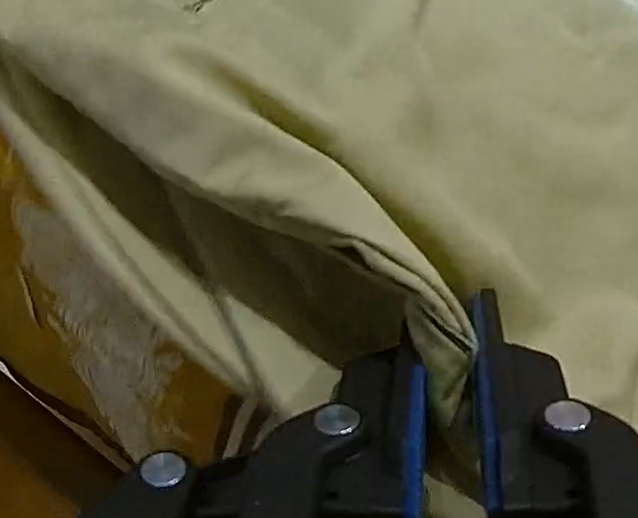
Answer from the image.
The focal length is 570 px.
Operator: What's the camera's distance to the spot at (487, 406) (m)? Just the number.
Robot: 0.081
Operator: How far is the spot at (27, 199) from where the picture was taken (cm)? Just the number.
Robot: 13.3
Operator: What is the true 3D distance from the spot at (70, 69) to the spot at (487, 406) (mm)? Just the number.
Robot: 112
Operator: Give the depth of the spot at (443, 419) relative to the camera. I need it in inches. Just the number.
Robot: 3.8
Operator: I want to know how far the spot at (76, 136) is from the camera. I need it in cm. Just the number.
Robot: 12.3
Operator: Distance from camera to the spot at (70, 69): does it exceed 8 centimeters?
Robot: yes
